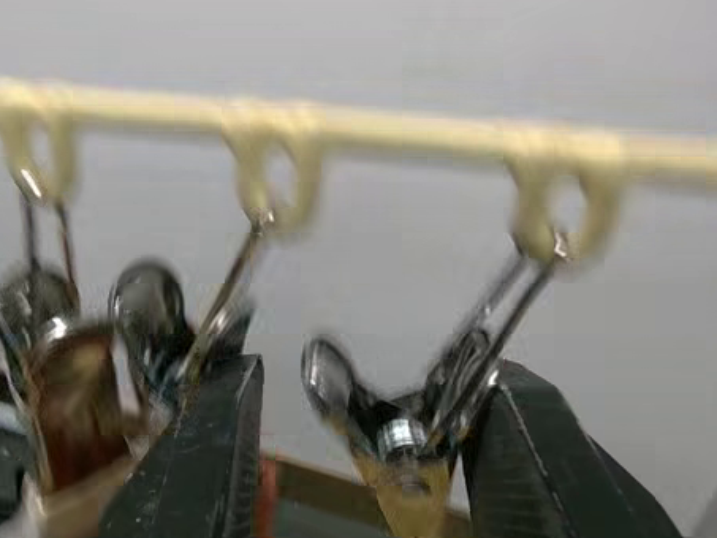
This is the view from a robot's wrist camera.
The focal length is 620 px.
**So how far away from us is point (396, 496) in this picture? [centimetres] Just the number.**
9.0

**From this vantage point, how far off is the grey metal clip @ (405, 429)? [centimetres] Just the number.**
8.4

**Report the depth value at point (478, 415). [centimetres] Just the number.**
8.6

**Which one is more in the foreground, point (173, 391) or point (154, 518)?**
point (154, 518)

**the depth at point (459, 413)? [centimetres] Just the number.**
8.5

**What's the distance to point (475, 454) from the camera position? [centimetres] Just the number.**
9.0

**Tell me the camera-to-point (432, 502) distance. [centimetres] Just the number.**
9.2

